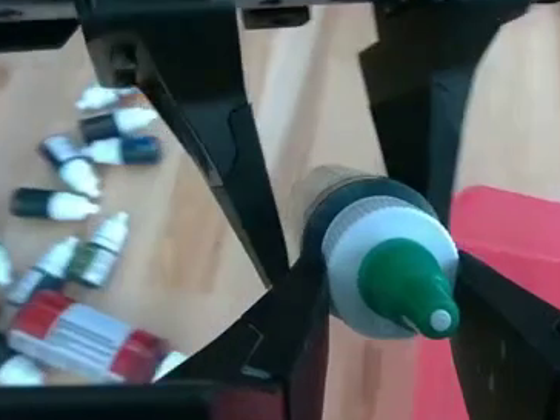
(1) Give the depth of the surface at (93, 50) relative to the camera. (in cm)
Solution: 11.3
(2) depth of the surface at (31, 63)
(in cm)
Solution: 38.6
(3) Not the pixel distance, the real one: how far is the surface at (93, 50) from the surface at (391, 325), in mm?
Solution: 85
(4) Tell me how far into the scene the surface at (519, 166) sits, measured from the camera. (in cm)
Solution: 36.1
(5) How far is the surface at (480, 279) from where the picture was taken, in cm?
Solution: 9.1
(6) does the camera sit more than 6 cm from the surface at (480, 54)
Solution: yep
